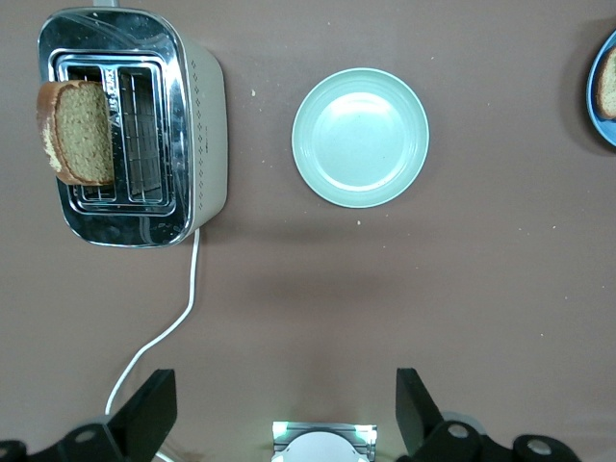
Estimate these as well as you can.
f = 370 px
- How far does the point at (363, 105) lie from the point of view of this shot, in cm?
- About 54.5 centimetres from the camera.
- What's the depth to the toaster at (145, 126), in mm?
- The toaster at (145, 126) sits about 425 millimetres away.
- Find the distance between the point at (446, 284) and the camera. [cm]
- Depth: 62.5 centimetres.
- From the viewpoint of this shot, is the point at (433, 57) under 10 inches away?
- No.
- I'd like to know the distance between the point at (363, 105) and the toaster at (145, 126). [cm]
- Somewhere around 29.9 centimetres.
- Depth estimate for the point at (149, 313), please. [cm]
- 64.7 centimetres.
